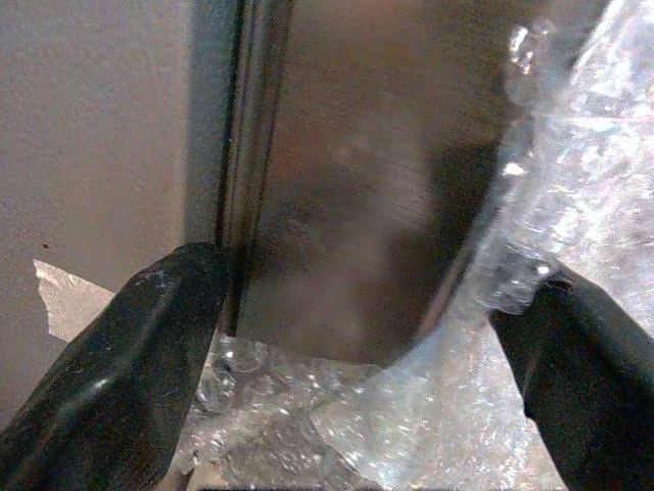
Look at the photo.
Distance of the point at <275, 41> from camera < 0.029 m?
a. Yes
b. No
b
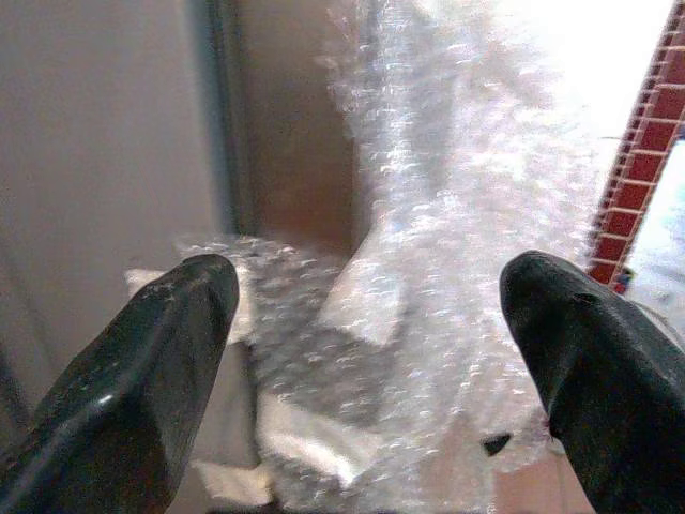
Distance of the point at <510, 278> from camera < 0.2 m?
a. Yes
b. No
a
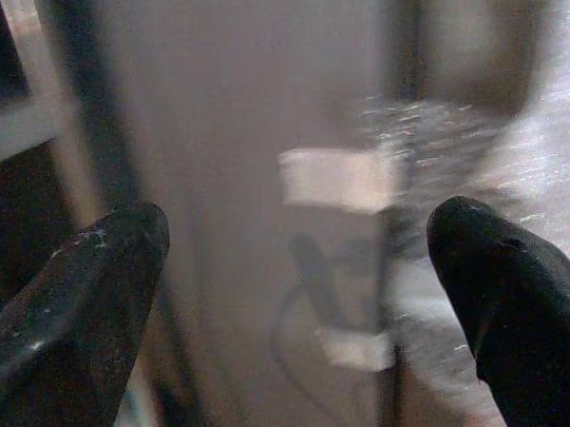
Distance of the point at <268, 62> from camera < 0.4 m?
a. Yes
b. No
a
